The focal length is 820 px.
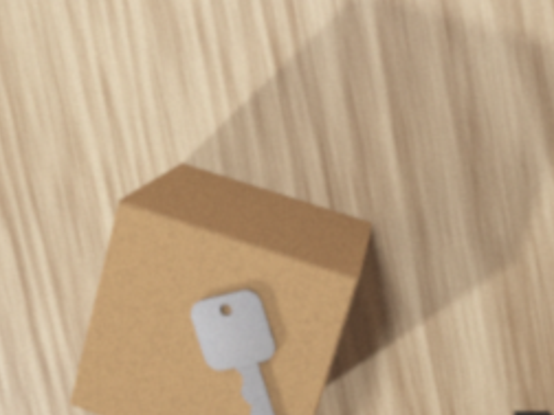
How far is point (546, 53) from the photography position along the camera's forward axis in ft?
0.948

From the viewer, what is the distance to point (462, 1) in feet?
0.950

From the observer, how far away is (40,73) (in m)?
0.323

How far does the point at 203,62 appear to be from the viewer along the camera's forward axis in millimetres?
310

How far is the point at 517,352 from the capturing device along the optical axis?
0.315 meters

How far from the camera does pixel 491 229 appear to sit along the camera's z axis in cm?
30.6

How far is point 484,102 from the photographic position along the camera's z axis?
0.296 meters

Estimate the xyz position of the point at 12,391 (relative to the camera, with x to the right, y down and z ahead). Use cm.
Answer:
(-11.5, 8.0, 35.7)

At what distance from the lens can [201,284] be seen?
25.4 centimetres

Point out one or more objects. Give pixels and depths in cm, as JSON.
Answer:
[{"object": "box", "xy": [196, 260], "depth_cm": 25.2}, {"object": "key", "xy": [240, 348], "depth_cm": 25.3}]
